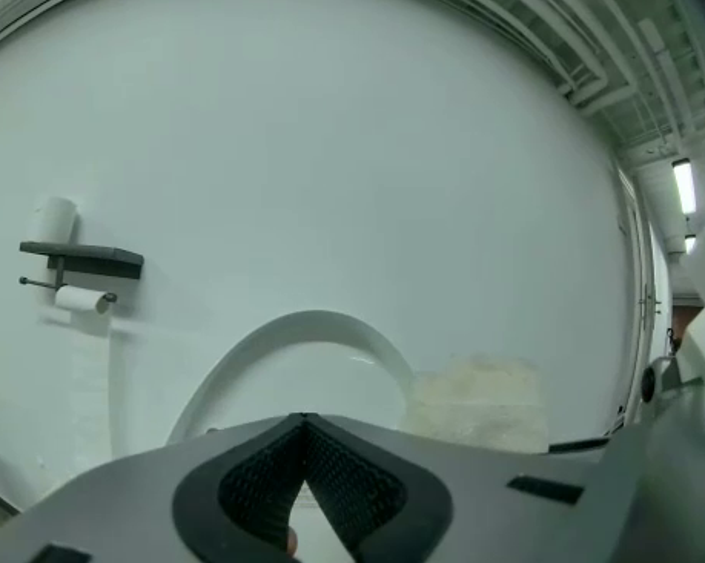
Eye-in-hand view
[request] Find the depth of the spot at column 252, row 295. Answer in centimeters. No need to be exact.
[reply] roughly 40 cm
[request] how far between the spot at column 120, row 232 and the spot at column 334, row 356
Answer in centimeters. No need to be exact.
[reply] roughly 49 cm
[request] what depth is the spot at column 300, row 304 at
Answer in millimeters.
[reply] roughly 429 mm
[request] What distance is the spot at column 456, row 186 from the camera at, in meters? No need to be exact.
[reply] roughly 0.58 m
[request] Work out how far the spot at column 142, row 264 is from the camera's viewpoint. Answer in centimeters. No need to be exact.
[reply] roughly 33 cm
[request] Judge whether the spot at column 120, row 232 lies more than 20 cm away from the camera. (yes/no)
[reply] yes
